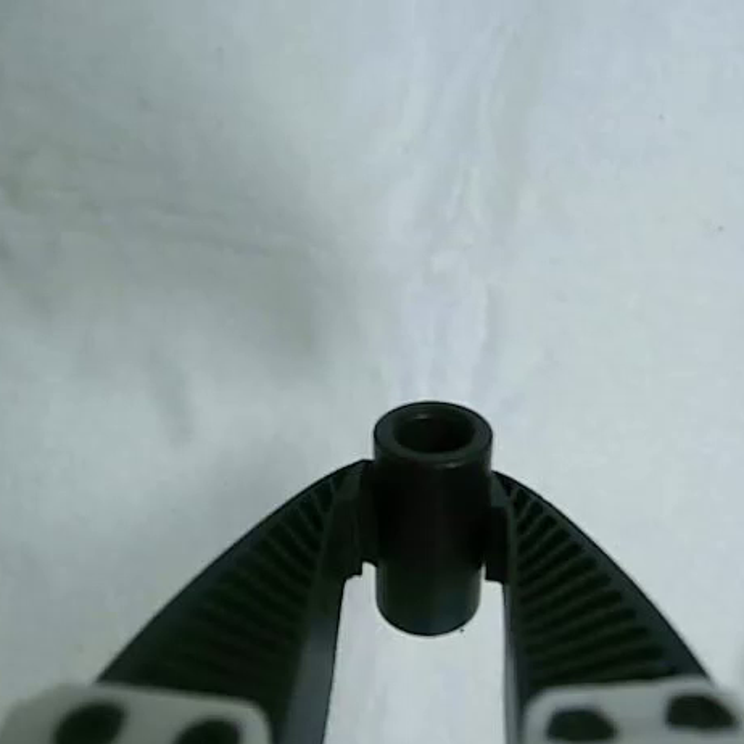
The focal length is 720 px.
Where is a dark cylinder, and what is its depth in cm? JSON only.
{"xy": [430, 467], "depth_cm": 11.7}
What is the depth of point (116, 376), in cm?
17.0
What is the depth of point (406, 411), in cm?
13.3
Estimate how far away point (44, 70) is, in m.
0.15
